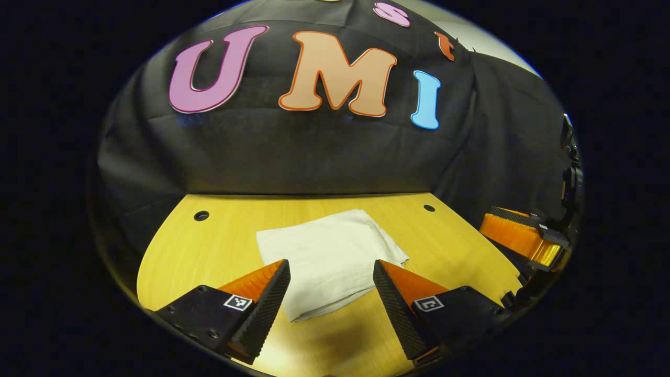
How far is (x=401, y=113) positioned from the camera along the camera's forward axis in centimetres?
43.2

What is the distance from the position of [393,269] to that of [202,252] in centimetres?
40.8

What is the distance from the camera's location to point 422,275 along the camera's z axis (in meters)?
0.313

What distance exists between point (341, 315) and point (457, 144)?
2.612ft

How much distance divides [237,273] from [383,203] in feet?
1.718

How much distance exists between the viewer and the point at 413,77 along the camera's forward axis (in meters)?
0.360

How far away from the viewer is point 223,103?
286mm

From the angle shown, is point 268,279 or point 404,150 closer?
point 268,279

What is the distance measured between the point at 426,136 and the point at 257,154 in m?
0.558

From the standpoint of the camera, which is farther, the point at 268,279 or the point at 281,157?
the point at 281,157

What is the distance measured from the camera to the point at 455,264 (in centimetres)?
33.7

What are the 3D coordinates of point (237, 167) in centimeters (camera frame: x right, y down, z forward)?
(-27.1, -7.6, 40.8)

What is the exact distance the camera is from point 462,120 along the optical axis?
0.497m

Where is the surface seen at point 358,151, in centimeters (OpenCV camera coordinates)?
(7.1, -13.5, 47.9)

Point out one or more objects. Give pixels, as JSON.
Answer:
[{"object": "desk", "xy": [188, 251]}, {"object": "white trousers", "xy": [324, 256]}]

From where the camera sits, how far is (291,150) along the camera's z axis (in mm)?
425

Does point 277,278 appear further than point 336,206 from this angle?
No

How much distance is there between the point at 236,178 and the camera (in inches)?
16.76
